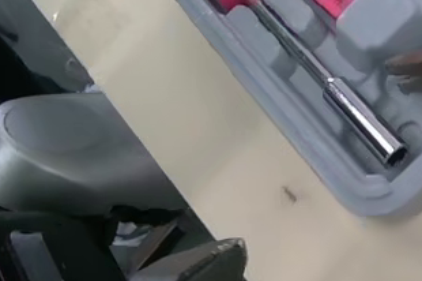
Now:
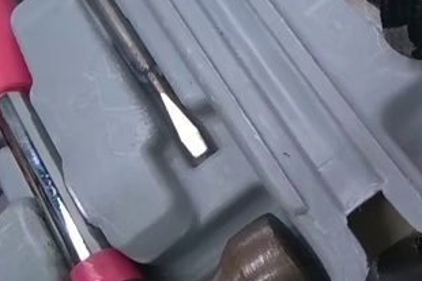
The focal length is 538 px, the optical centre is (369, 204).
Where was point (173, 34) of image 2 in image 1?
out of view
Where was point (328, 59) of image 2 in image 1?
out of view
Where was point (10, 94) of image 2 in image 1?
out of view
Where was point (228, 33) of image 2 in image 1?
out of view
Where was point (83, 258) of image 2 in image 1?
out of view
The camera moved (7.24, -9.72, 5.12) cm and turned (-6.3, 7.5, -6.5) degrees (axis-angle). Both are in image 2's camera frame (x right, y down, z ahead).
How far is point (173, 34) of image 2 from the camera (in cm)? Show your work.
Same point in image 1: out of view, so can't triangulate
Estimated depth: about 10.8 cm
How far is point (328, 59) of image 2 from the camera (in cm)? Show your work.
Same point in image 1: out of view, so can't triangulate
Estimated depth: about 10.0 cm
